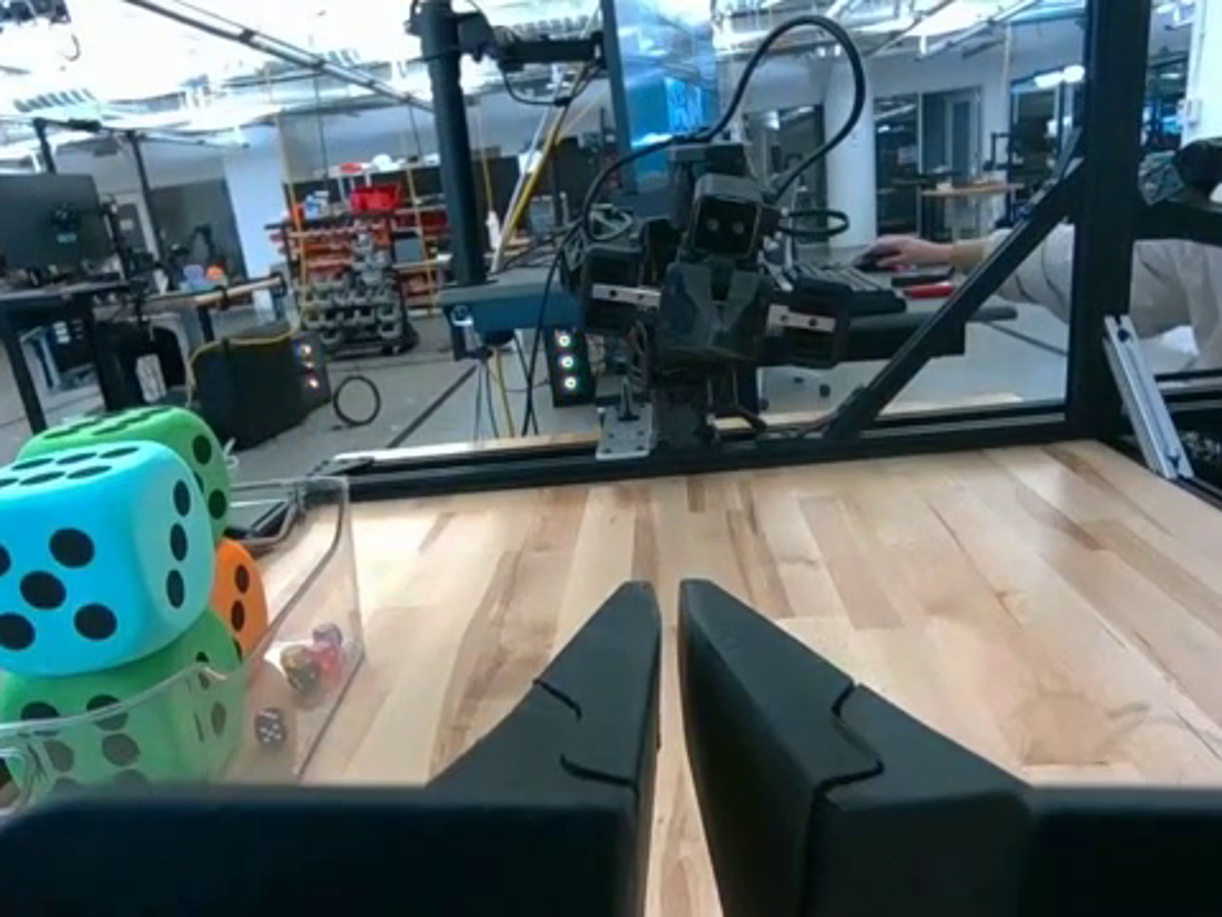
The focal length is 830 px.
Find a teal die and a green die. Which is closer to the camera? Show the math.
Teal die: at (72, 533), depth ≈ 31.7 cm
Green die: at (169, 739), depth ≈ 35.9 cm
Compare the depths: 31.7 < 35.9
Closer to the camera: teal die
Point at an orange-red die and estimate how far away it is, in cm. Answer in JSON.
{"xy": [238, 584], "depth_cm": 48.4}
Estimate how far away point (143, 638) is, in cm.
34.0
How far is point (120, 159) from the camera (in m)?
5.19
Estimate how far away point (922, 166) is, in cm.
477.6
